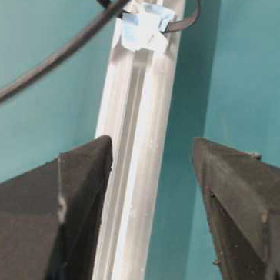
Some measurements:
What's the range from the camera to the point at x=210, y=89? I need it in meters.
It's about 0.248 meters away.
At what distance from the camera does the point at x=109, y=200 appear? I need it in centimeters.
Roughly 21.3 centimeters.
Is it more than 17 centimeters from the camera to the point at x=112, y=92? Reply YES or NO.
YES.
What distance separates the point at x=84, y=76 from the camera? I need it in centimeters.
Close to 24.3 centimeters.
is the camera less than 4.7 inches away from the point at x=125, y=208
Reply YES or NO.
NO.
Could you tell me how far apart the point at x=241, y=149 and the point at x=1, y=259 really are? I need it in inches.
Roughly 7.3 inches in a straight line.
